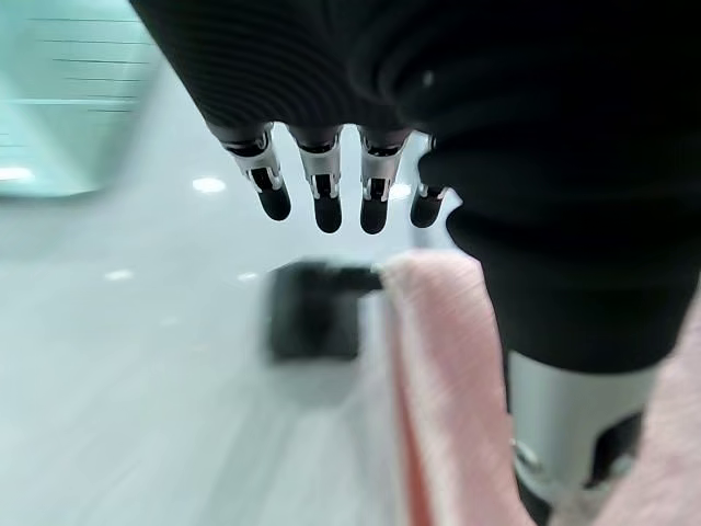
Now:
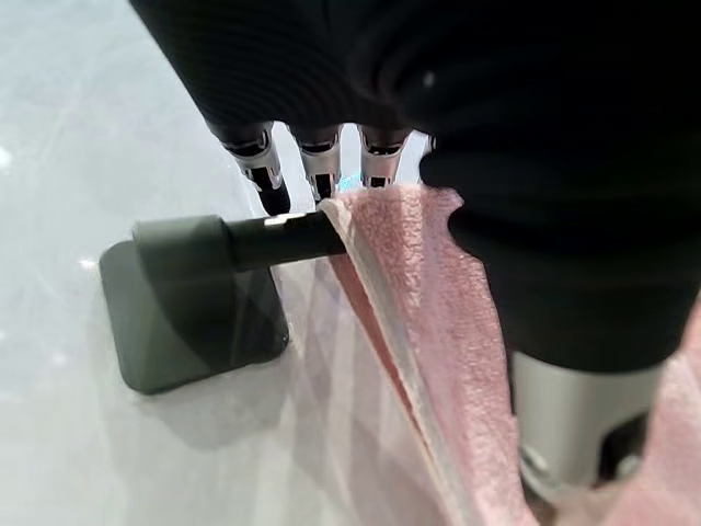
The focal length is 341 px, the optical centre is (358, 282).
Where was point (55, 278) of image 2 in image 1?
[229, 279]
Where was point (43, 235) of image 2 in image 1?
[230, 252]
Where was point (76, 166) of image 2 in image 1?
[258, 214]
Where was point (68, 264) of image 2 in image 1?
[238, 272]
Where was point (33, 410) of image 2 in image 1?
[196, 354]
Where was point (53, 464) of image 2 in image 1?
[195, 390]
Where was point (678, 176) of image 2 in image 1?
on the gripper
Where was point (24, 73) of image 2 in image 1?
hidden
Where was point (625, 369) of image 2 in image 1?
on the gripper
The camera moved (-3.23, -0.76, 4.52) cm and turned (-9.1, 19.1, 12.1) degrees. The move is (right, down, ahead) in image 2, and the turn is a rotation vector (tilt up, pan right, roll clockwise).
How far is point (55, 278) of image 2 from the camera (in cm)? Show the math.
Same point in image 1: (229, 279)
Lens distortion: small
Without the rotation = (229, 279) rotated by (9.1, -19.1, -12.1) degrees = (69, 265)
Parallax in x = 69 - 55 = 14 px
Pixels from centre = 69 - 358 = -289 px
Depth = (focal length * move right - pixels from centre * move ahead) / parallax = (341 * (-3.23) - (-289) * 4.52) / 14 = (-1101.43 - (-1306.28)) / 14 = 204.85 / 14 = 14.6 cm
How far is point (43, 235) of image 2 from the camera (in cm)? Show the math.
Same point in image 1: (230, 252)
Lens distortion: small
Without the rotation = (230, 252) rotated by (9.1, -19.1, -12.1) degrees = (59, 232)
Parallax in x = 59 - 43 = 16 px
Pixels from centre = 59 - 358 = -299 px
Depth = (focal length * move right - pixels from centre * move ahead) / parallax = (341 * (-3.23) - (-299) * 4.52) / 16 = (-1101.43 - (-1351.48)) / 16 = 250.05 / 16 = 15.6 cm
